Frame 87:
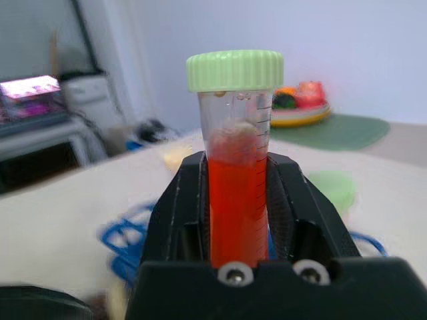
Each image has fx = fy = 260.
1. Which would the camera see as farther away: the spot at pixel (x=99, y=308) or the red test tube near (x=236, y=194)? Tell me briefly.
The spot at pixel (x=99, y=308) is the more distant one.
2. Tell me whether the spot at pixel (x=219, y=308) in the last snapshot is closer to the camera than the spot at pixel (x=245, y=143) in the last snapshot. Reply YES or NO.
YES
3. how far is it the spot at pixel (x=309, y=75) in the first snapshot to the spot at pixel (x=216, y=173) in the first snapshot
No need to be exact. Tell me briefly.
They're about 681 mm apart.
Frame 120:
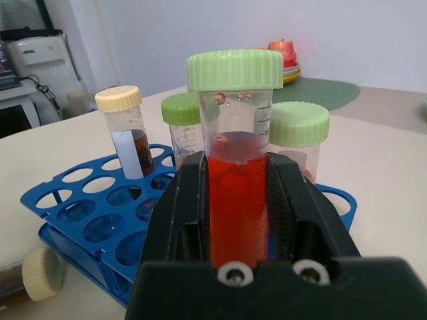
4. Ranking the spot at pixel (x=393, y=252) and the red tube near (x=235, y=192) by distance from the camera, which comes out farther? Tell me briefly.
I'd go with the spot at pixel (x=393, y=252).
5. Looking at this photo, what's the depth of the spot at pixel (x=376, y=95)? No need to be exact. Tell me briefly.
Roughly 498 mm.
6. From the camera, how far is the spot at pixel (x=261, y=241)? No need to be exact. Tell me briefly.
The camera is 109 mm from the spot at pixel (x=261, y=241).
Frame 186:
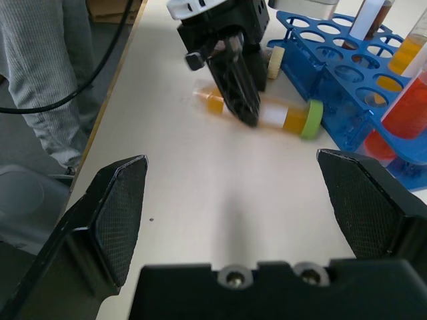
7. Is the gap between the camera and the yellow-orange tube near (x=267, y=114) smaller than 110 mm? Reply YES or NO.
NO
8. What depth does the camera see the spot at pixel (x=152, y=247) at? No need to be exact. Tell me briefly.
Maybe 163 mm.
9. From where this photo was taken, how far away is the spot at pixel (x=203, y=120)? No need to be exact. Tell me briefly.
About 242 mm from the camera.
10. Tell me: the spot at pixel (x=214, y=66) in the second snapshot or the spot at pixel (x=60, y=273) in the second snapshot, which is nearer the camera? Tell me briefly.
The spot at pixel (x=214, y=66) in the second snapshot.
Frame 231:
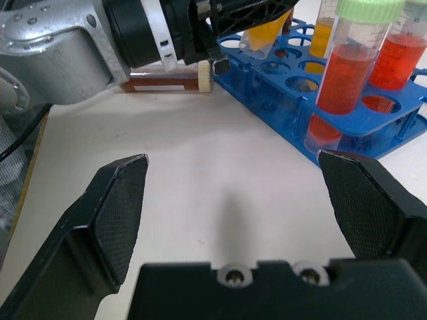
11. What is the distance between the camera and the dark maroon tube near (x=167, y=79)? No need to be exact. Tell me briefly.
It's 281 mm away.
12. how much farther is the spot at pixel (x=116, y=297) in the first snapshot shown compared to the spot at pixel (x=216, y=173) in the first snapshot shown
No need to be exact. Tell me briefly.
Looks like 119 mm.
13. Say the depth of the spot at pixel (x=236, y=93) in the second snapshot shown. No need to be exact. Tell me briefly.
About 79 mm from the camera.
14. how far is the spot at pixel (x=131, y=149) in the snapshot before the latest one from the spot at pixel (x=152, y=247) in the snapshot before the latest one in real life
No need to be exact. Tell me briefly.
It comes to 85 mm.
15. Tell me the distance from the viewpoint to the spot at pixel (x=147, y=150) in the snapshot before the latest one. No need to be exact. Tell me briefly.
It's about 215 mm away.
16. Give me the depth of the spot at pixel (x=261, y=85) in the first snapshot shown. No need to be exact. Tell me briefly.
The spot at pixel (x=261, y=85) in the first snapshot shown sits about 77 mm away.
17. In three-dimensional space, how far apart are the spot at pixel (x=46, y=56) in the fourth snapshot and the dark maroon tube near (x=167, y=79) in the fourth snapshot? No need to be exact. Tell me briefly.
They're about 149 mm apart.
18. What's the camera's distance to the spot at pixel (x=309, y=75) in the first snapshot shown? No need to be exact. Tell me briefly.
I'd estimate 684 mm.
